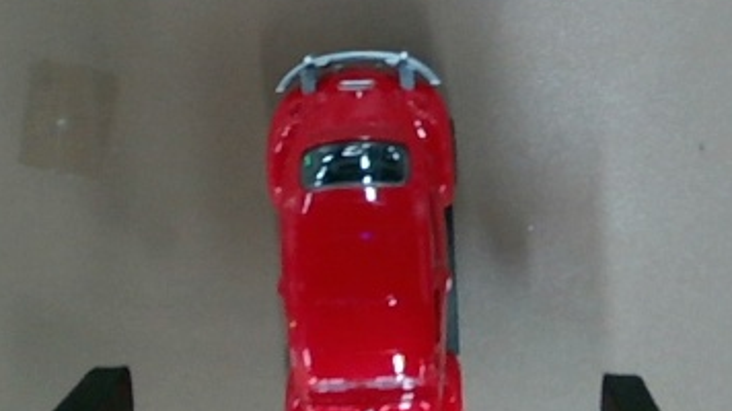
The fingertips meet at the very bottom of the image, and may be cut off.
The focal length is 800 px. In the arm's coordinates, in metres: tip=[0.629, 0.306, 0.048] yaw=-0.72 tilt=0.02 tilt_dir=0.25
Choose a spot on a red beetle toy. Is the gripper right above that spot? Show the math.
Red beetle toy: at (364, 282)
Spot straight below the gripper: (377, 364)
Gap right in the picture ≈ -0.002 m
Gap up in the picture ≈ 0.019 m
Picture right, in the arm's axes = (cos(yaw), sin(yaw)) = (cos(-0.72), sin(-0.72)) = (0.752, -0.659)
Picture up, in the arm's axes = (-sin(yaw), cos(yaw)) = (0.659, 0.752)
Move = gap right · picture right + gap up · picture up = -0.002 · (0.752, -0.659) + 0.019 · (0.659, 0.752) = (0.011, 0.016) m
Target = tip + move = (0.629, 0.306) + (0.011, 0.016) = (0.640, 0.322) m
Length of the move = √(0.011² + 0.016²) = 0.019 m
Lined up (within 0.02 m)? 0.019 < 0.02, so yes
